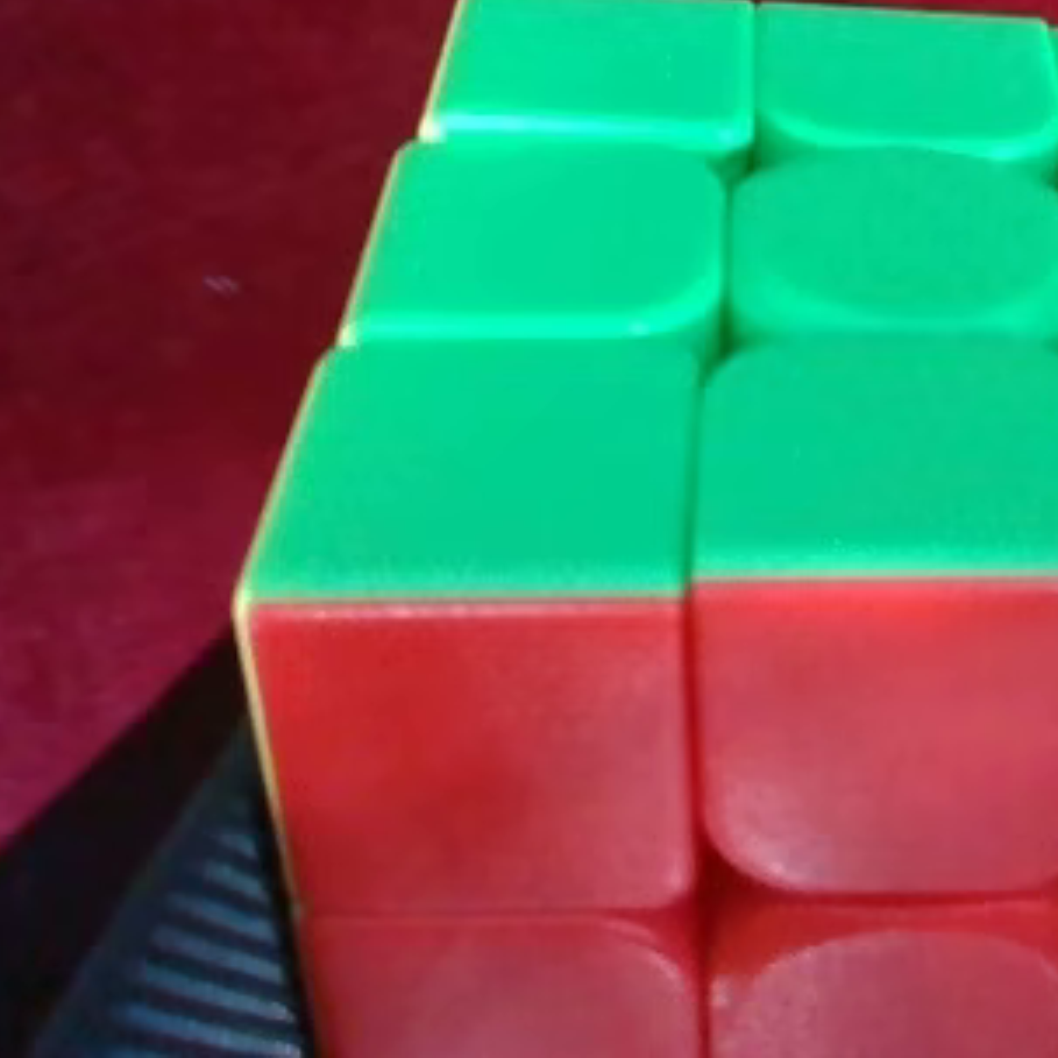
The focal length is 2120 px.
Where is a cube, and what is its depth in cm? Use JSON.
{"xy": [913, 553], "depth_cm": 7.9}
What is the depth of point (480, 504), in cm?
8.2
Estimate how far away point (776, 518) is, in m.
0.08
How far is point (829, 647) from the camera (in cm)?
8.0
